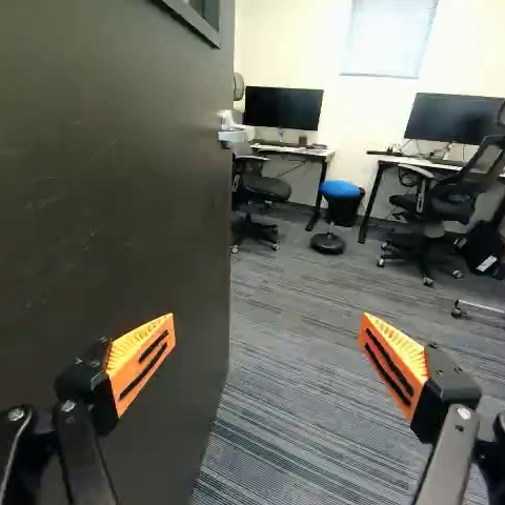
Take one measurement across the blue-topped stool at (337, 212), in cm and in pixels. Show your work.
Actual size ≈ 62.2 cm
Endpoints: (330, 254), (344, 181)
Apparent size = √((344 − 330)² + (254 − 181)²) = 74 px
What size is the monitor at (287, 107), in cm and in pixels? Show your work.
Actual size ≈ 79.0 cm
Endpoints: (245, 104), (320, 110)
Apparent size = √((320 − 245)² + (110 − 104)²) = 75 px
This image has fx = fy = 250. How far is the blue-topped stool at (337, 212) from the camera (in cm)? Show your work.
Depth = focal length × actual size ÷ apparent size = 250 × 62.2 ÷ 74 = 210.1 cm
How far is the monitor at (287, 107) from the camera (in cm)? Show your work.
Depth = focal length × actual size ÷ apparent size = 250 × 79.0 ÷ 75 = 263.3 cm
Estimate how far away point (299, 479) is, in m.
0.839
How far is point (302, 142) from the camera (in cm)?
276.2
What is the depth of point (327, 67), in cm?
247.0
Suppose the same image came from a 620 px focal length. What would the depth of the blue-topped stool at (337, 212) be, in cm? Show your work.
Depth = focal length × actual size ÷ apparent size = 620 × 62.2 ÷ 74 = 521.1 cm
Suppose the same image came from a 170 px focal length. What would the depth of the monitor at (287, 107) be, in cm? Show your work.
Depth = focal length × actual size ÷ apparent size = 170 × 79.0 ÷ 75 = 179.1 cm
